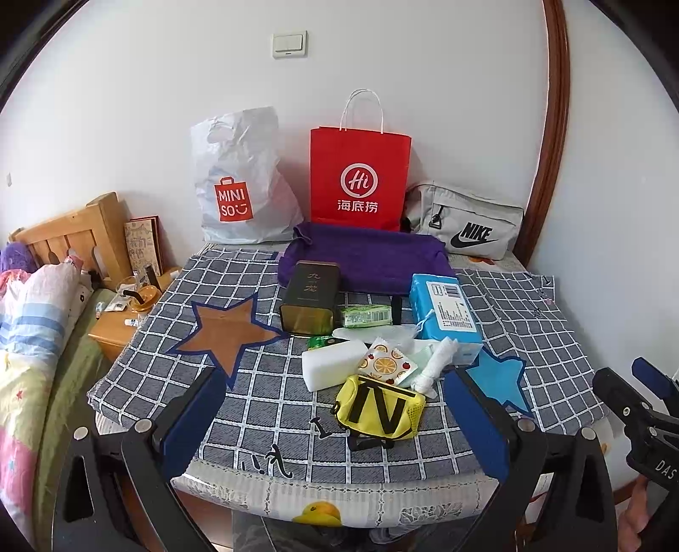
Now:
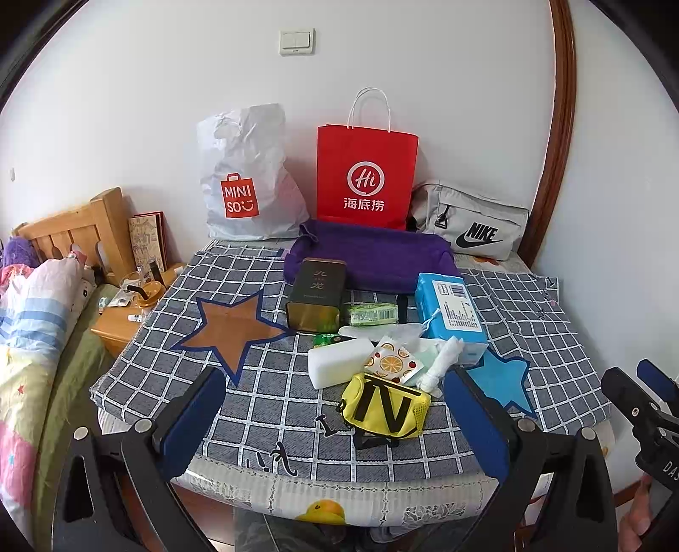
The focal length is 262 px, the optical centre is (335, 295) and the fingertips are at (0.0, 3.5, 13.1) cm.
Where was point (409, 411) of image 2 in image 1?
[404, 412]
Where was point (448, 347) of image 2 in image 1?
[442, 348]
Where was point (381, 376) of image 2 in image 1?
[375, 378]
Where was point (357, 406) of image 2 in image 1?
[351, 408]
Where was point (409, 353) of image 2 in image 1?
[403, 354]
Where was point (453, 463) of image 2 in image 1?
[449, 463]
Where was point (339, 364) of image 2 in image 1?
[333, 367]
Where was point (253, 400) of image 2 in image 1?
[248, 403]
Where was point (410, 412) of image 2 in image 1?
[404, 413]
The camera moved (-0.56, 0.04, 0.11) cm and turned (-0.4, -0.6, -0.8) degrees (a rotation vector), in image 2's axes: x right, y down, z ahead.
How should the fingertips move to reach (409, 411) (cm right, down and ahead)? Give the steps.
In image 1: (404, 412)
Lens distortion: too large to triangulate
Estimated depth ≈ 27.8 cm
Right of the camera ≈ 8.7 cm
Down from the camera ≈ 13.7 cm
Offset = (right, down, depth) - fingertips = (8.7, 13.7, 27.8) - (0.0, 3.5, 13.1) = (8.7, 10.2, 14.7) cm
Between the fingers? no
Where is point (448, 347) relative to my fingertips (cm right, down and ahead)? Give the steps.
In image 1: (442, 348)
Lens distortion: small
Corrected for the turn = (442, 348) rotated by (0.4, 0.6, 0.8) degrees = (444, 348)
Parallax in x = 444 - 448 = -4 px, too small to triangulate
Estimated depth ≈ 29.8 cm
Right of the camera ≈ 14.0 cm
Down from the camera ≈ 6.5 cm
Offset = (right, down, depth) - fingertips = (14.0, 6.5, 29.8) - (0.0, 3.5, 13.1) = (14.0, 3.0, 16.7) cm
Between the fingers? no
